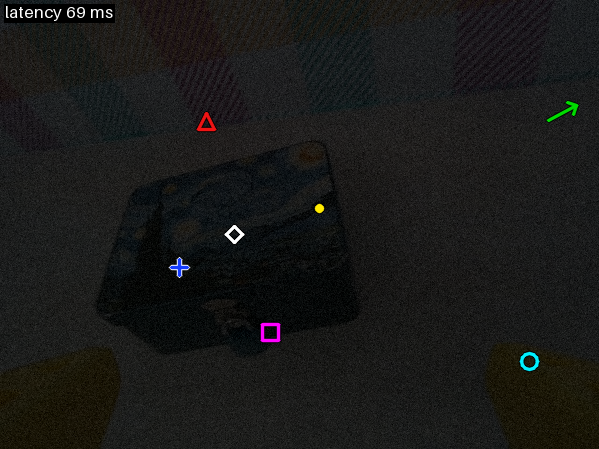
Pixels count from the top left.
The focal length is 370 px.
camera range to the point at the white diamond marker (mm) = 254
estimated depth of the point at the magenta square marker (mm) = 274
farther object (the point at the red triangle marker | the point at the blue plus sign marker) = point at the red triangle marker
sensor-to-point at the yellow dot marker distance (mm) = 251
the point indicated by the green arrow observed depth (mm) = 356
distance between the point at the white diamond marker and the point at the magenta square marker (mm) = 79
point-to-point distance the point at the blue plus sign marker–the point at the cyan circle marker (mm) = 213
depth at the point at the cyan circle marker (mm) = 77
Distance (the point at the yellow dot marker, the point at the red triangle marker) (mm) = 343
